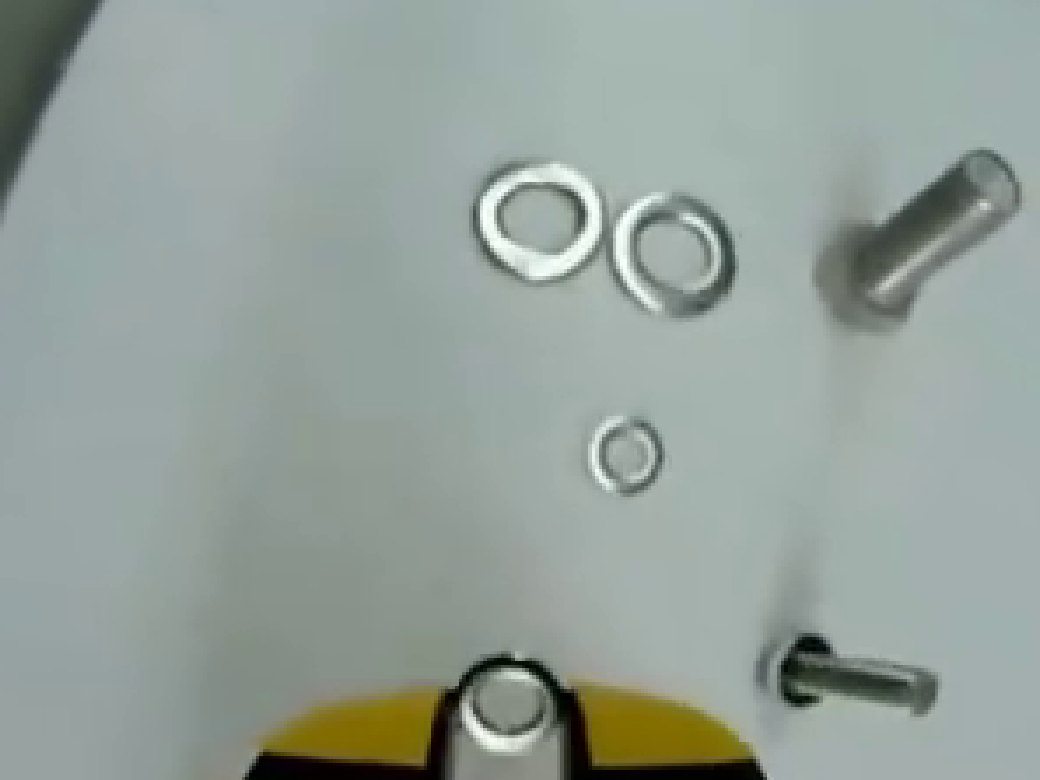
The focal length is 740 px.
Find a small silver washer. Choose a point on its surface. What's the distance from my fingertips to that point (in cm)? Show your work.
Where the fingertips would meet: at (505, 704), depth ≈ 12.5 cm
Small silver washer: at (534, 264), depth ≈ 19.2 cm
Ahead = object depth - fingertip depth = 19.2 - 12.5 = 6.7 cm
Right of the fingertips ≈ 0.9 cm
Down from the fingertips ≈ -8.8 cm
Total distance = √(ahead² + right² + down²) = √(6.7² + 0.9² + (-8.8)²) = 11.1 cm
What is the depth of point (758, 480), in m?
0.18
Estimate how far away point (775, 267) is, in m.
0.20
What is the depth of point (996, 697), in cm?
16.2
